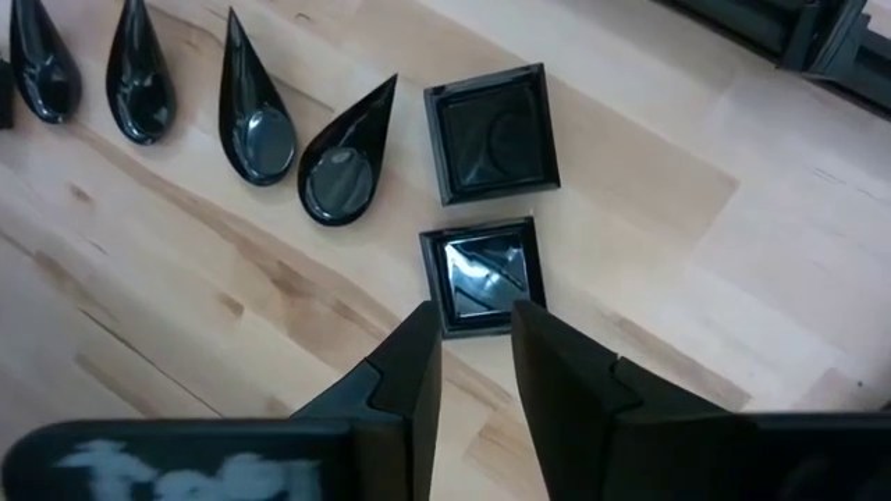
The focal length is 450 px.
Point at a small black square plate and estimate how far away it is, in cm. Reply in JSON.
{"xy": [481, 258], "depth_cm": 24.7}
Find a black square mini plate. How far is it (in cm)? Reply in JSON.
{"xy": [487, 110], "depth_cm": 23.4}
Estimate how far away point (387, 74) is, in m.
0.255
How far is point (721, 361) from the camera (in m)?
0.233
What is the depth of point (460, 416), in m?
0.276
